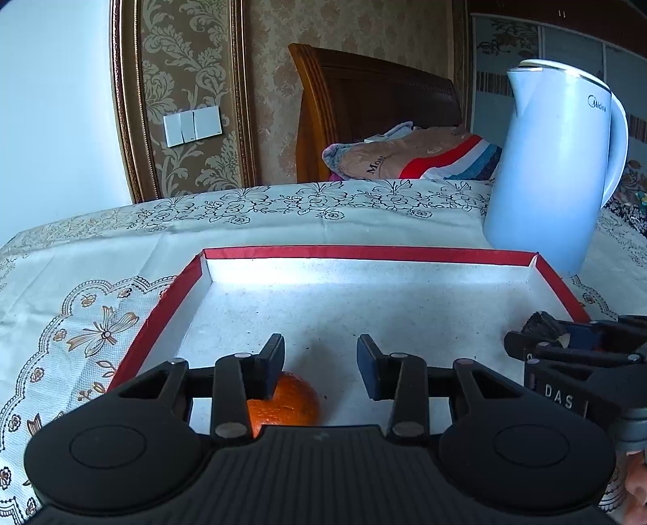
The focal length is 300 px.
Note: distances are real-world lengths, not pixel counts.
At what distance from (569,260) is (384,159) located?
0.760 meters

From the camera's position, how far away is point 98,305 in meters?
0.242

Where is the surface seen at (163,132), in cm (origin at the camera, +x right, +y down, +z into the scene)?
(-41.2, -35.8, 66.3)

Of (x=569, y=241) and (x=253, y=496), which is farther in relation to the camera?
(x=569, y=241)

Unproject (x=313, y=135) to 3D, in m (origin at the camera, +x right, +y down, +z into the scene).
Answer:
(-0.027, -0.478, 1.017)

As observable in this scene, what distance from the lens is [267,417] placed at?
130 millimetres

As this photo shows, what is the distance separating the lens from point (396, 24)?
127.4 centimetres

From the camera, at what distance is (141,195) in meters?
0.676

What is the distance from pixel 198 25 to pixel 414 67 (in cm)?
149.3

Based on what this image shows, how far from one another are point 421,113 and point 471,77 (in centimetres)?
175.1

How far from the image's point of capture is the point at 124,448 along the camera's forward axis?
0.149 ft

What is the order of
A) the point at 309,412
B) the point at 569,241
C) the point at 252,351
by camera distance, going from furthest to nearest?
the point at 569,241, the point at 252,351, the point at 309,412

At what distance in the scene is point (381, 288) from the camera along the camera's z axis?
0.252 m

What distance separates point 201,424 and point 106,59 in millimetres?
805

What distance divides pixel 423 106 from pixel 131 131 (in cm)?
159.8

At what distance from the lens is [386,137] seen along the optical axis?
1.214 meters

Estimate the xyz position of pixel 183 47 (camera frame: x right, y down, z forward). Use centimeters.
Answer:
(-36.7, -59.2, 58.9)

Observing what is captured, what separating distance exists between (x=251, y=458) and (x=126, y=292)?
27.3 centimetres

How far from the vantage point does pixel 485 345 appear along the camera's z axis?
0.193 meters

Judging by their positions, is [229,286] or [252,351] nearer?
[252,351]

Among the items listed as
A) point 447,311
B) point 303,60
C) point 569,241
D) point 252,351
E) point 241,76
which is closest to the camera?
point 252,351

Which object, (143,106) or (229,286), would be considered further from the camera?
(143,106)

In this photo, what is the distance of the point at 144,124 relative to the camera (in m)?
0.609
